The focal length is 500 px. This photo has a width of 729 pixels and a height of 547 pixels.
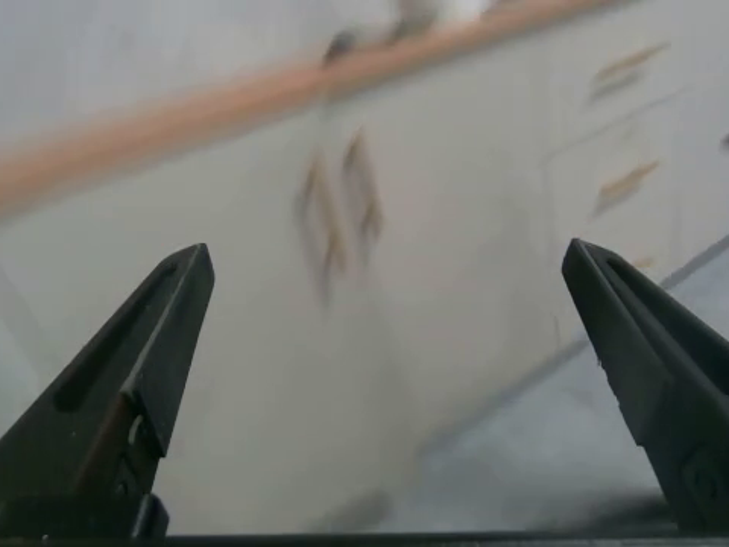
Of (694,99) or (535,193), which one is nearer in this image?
(535,193)

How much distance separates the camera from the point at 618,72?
3.217 ft

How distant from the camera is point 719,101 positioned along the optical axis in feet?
4.024

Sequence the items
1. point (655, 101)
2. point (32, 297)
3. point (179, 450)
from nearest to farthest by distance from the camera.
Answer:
point (32, 297)
point (179, 450)
point (655, 101)

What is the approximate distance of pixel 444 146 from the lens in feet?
2.570

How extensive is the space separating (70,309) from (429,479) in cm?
75.6

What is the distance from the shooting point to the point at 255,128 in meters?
0.610

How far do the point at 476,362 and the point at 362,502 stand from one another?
359mm

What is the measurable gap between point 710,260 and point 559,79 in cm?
92.9

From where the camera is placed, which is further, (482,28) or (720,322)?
(720,322)

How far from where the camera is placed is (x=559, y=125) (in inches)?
36.32

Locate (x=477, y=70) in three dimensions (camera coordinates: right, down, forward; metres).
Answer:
(0.175, -0.315, 0.779)

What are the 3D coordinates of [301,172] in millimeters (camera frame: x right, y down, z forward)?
(-84, -134, 663)

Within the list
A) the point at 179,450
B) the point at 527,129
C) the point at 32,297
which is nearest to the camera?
the point at 32,297

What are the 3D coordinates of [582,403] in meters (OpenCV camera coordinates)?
(0.480, 0.287, 1.101)

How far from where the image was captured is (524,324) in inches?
40.69

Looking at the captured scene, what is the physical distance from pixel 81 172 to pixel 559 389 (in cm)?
104.4

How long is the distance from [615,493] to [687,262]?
76.3 centimetres

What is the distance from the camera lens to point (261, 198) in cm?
64.4

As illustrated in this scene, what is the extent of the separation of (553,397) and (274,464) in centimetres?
66.4

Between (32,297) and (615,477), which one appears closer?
(32,297)

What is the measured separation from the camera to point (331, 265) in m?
0.735

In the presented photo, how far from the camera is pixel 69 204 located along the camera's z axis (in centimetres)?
52.7
